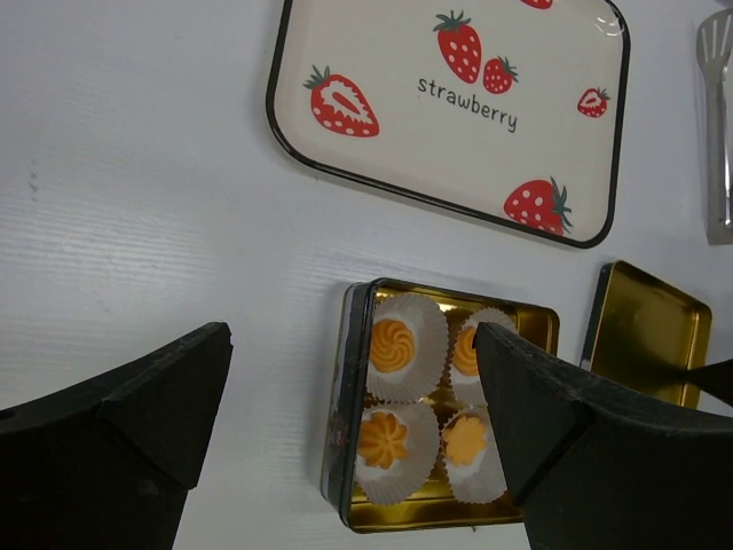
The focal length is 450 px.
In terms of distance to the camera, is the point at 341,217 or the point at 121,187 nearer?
the point at 121,187

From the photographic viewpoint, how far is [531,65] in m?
0.431

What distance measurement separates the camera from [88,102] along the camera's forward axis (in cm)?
28.5

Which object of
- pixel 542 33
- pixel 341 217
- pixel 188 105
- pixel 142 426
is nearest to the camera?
pixel 142 426

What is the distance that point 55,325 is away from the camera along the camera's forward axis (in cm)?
27.4

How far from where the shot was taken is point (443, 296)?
350 millimetres

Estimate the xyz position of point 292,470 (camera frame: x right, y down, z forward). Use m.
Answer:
(-0.057, 0.139, 0.329)

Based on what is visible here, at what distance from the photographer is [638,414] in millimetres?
71

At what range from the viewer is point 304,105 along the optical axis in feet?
1.113

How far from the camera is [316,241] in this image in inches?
13.47

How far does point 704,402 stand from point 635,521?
0.584 m

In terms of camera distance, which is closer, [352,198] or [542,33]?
[352,198]

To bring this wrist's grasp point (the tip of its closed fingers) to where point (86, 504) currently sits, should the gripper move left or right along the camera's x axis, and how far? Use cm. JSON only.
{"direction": "left", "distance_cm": 4.2}

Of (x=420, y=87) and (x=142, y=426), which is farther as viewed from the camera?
(x=420, y=87)

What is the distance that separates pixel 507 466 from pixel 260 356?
9.22 inches

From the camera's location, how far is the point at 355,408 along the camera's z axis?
30.1cm

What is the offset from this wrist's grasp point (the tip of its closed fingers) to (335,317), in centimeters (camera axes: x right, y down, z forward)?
(-2.1, 1.2, 19.7)

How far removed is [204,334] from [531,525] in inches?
3.89

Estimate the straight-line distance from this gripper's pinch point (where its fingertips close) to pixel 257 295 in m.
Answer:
0.189

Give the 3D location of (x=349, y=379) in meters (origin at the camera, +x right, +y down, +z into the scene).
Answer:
(-0.014, 0.069, 0.315)

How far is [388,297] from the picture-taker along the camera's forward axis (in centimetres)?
33.2

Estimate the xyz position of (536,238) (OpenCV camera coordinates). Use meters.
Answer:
(0.160, -0.041, 0.428)

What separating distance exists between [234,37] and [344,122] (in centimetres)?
9.8

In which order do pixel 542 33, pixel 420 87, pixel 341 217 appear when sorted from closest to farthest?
1. pixel 341 217
2. pixel 420 87
3. pixel 542 33

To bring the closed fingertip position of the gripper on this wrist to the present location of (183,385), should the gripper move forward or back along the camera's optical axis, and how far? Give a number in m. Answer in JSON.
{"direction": "back", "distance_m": 0.037}

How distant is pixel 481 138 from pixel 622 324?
249mm
